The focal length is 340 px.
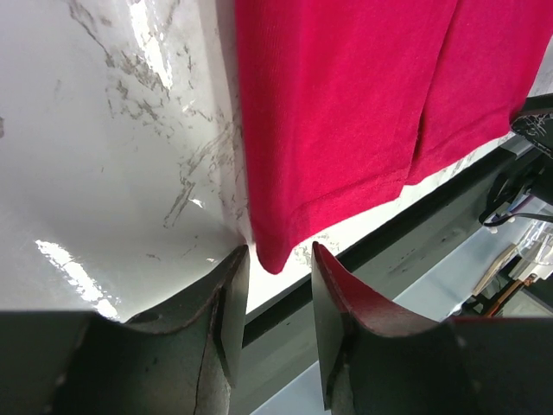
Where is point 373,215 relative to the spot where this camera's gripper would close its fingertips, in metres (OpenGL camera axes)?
(0.060, 0.014, -0.064)

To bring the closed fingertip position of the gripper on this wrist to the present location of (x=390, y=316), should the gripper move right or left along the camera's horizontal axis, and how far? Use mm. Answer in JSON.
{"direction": "right", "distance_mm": 26}

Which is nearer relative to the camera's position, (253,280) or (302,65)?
(302,65)

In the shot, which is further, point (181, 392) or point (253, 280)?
point (253, 280)

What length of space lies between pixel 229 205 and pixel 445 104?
12.5cm

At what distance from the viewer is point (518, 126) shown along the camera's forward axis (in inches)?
9.07

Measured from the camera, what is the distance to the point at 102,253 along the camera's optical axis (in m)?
0.106

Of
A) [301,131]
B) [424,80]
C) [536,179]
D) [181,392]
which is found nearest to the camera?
[181,392]

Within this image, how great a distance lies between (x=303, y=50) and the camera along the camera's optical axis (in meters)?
0.100

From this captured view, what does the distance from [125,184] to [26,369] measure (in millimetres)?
73

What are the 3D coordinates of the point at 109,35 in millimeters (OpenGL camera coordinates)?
(-38, 38, -73)

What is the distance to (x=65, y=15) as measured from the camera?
6.7 centimetres

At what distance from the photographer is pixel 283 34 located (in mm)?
89

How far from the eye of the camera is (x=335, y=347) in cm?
8.0

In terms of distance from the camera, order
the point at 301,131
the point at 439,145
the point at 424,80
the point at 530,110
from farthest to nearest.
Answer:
the point at 530,110
the point at 439,145
the point at 424,80
the point at 301,131

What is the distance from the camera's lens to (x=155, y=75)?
0.276 ft

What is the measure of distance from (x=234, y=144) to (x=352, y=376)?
0.256ft

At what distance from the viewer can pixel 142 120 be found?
0.089 metres

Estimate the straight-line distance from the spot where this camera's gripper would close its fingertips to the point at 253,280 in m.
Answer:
0.031

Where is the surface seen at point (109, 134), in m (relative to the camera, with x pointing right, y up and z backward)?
(-0.044, 0.019, -0.086)

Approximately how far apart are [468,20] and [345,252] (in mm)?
148

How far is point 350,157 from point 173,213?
0.080 meters

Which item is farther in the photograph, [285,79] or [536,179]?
[536,179]

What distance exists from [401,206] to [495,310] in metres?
3.381

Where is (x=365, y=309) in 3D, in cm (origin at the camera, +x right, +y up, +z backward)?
(2.0, -2.4, -8.1)

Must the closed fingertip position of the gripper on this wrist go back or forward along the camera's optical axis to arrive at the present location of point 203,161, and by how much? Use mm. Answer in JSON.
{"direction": "back", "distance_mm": 40}

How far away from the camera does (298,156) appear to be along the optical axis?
0.128m
